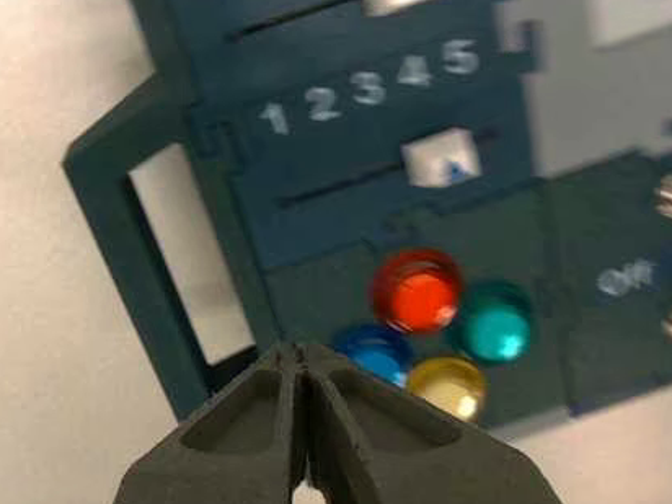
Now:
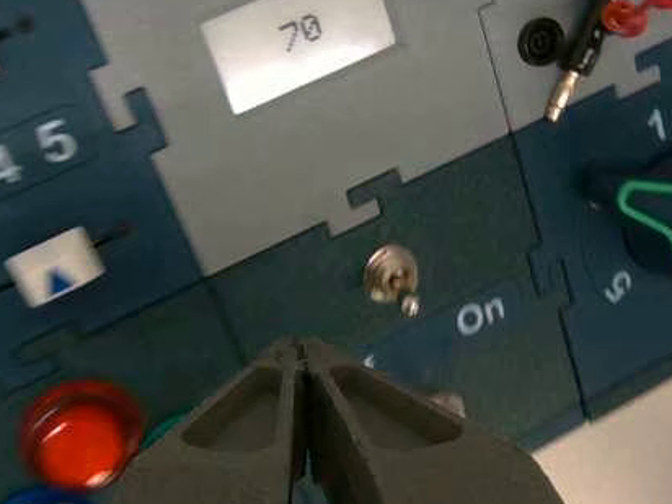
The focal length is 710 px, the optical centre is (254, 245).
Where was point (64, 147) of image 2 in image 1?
[462, 62]
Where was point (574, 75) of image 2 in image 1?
out of view
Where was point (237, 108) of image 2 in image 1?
[599, 43]
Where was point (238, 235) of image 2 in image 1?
[574, 149]
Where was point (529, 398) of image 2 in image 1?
out of view
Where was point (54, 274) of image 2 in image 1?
[450, 163]
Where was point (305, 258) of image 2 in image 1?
[620, 174]
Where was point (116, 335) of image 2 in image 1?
[462, 216]
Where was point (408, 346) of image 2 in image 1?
out of view
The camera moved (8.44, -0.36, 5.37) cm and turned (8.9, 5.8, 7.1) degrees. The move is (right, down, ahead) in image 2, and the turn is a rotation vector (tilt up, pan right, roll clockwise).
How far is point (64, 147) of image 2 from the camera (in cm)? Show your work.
In image 1: (462, 62)
Lens distortion: small
Corrected for the turn = (462, 62) rotated by (-8.9, -5.8, -7.1) degrees = (365, 160)
Parallax in x = 365 − 64 = 301 px
Pixels from centre = 365 − 254 = 111 px
Depth = (focal length × move right − pixels from centre × move ahead) ÷ parallax = (710 × 8.44 − 111 × 5.37) ÷ 301 = (5992.4 − 596.07) ÷ 301 = 5396.33 ÷ 301 = 17.9 cm
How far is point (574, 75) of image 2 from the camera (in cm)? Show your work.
In image 1: out of view, so can't triangulate
Estimated depth ≈ 20.5 cm
